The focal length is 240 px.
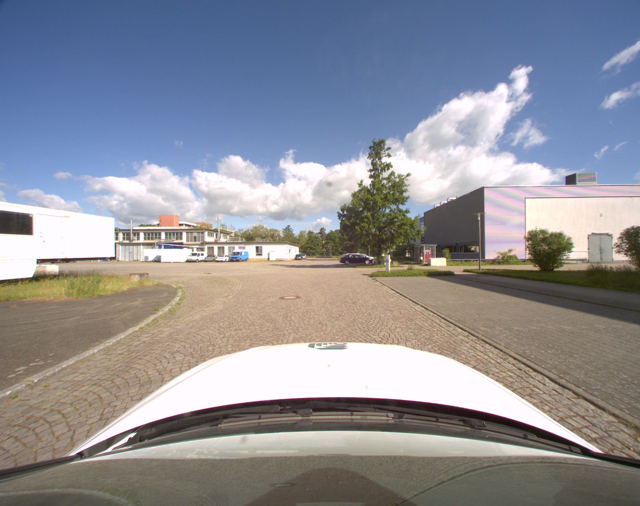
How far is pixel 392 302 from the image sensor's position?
7.39m

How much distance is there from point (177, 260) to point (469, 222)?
1993 inches

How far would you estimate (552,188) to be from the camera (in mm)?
26567

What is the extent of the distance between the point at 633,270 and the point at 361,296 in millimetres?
11325

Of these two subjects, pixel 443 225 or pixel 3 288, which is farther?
pixel 443 225

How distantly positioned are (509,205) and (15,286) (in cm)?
3792

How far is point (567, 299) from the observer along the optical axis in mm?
7192

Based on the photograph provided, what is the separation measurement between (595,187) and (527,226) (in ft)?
28.0

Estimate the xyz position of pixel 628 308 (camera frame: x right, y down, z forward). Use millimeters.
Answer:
(7413, 1376, 5833)

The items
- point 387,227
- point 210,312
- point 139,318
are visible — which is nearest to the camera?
point 139,318

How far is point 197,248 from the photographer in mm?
52694

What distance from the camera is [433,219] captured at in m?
40.1

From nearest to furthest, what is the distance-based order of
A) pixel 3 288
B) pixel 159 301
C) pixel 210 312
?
pixel 210 312 < pixel 159 301 < pixel 3 288

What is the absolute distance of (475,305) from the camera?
672 cm

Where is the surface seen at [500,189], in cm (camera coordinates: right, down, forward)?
(1960, -684, 2673)

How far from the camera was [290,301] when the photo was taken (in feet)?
25.9

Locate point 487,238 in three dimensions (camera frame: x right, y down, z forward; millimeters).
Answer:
(18219, -1423, 26714)

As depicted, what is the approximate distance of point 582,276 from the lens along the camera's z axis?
12318mm

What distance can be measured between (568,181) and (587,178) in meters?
1.54

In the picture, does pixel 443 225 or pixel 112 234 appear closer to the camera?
pixel 112 234

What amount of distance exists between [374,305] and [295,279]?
8470mm

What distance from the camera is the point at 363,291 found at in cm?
965

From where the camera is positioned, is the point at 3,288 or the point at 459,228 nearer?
the point at 3,288
